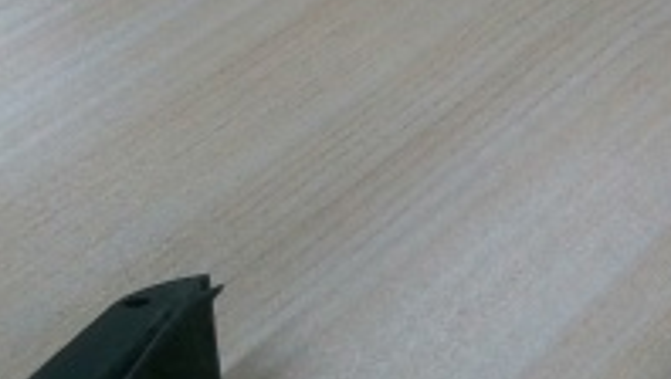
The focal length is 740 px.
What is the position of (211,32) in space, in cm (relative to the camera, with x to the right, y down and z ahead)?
(-2.3, -3.0, 15.2)

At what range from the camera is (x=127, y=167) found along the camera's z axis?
0.135 metres

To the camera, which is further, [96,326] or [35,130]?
[35,130]

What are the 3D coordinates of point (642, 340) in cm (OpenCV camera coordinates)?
(4.7, 2.3, 10.6)

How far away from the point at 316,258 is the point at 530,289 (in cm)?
3.5

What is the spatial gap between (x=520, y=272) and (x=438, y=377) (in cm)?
2.2

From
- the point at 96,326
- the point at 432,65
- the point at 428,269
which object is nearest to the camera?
the point at 96,326

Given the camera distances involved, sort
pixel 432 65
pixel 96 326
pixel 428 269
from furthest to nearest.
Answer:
pixel 432 65
pixel 428 269
pixel 96 326

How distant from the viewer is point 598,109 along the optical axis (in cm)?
13.2

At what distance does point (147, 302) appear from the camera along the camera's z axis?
86mm

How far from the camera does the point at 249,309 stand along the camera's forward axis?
117 mm

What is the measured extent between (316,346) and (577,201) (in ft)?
0.164

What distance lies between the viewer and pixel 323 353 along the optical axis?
112mm

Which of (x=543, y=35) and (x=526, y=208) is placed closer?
(x=526, y=208)

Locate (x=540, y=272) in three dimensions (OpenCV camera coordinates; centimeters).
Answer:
(3.3, 1.3, 11.5)

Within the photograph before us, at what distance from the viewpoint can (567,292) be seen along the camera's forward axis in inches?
4.42

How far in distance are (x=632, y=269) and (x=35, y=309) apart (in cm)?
9.5

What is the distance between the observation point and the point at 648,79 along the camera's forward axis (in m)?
0.135

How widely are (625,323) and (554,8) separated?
0.227 feet

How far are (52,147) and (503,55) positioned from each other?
8.4cm

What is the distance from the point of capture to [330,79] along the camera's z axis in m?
0.142

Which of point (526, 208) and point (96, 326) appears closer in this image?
point (96, 326)

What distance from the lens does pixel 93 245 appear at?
127 millimetres
